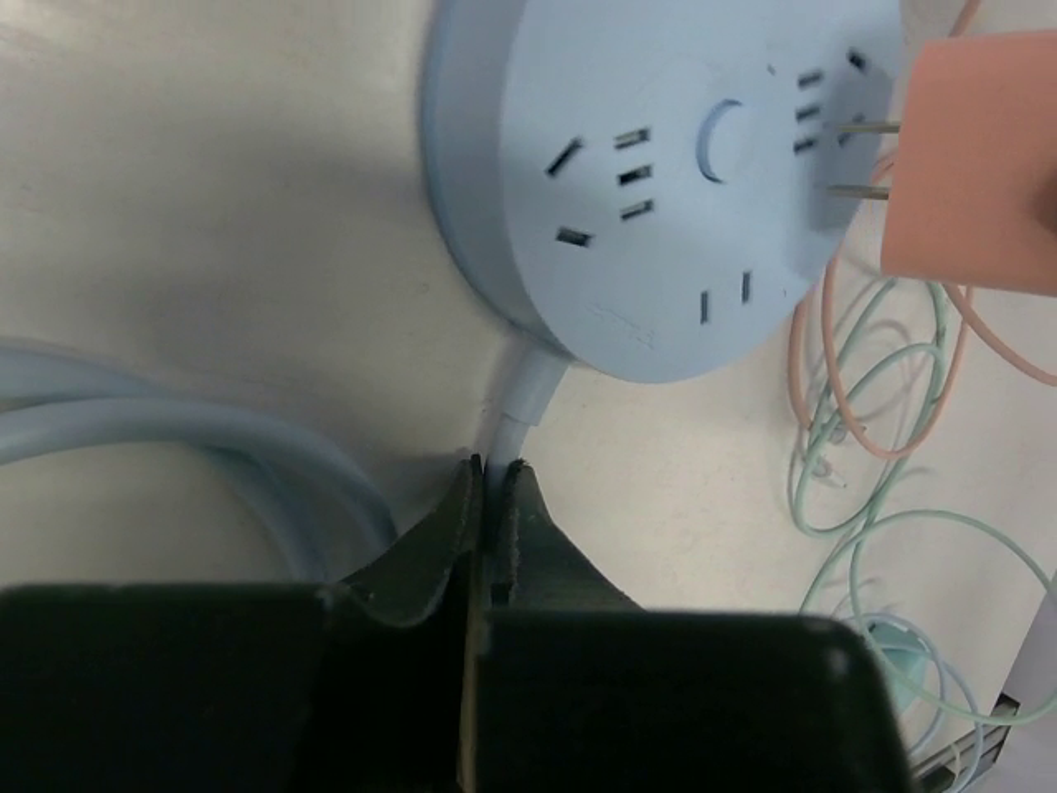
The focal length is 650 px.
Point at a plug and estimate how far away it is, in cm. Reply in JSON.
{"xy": [975, 157], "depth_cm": 10.7}
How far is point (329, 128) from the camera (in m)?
0.11
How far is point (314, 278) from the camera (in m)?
0.12
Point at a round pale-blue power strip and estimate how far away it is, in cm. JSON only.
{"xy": [661, 166], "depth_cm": 11.7}
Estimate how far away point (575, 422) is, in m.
0.17
